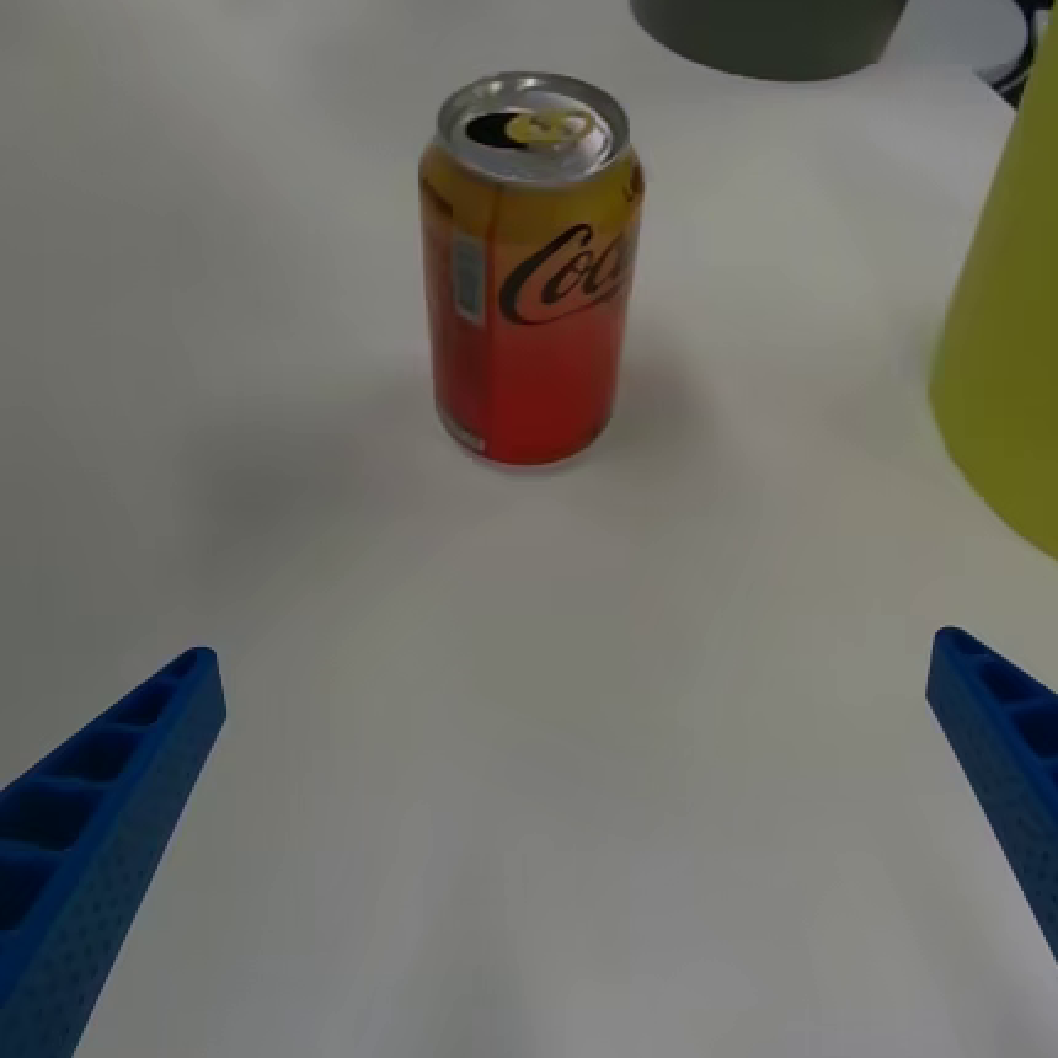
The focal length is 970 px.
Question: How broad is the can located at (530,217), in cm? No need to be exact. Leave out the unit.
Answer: 6

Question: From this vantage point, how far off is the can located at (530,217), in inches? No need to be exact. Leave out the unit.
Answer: 10

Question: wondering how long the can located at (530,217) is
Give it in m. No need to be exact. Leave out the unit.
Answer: 0.13

